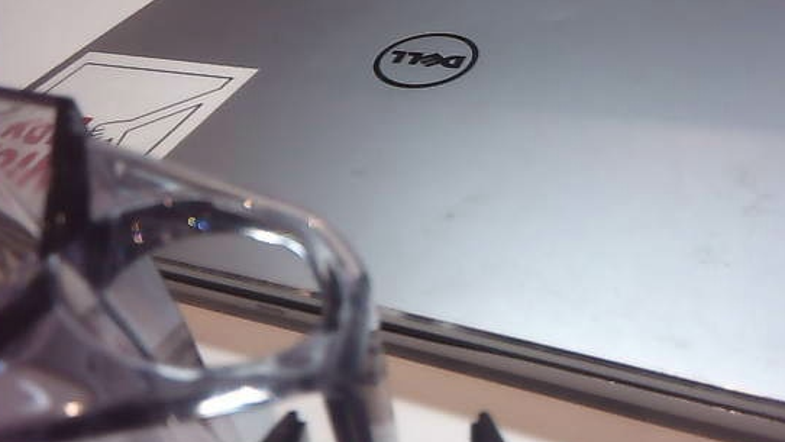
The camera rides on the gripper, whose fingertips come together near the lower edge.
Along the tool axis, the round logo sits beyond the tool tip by 17.3 cm.
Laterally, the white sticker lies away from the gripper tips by 11.1 cm to the left.
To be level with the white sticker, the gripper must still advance 16.3 cm.
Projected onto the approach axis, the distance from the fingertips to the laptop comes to 10.1 cm.
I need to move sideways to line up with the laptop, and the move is 5.2 cm to the right.
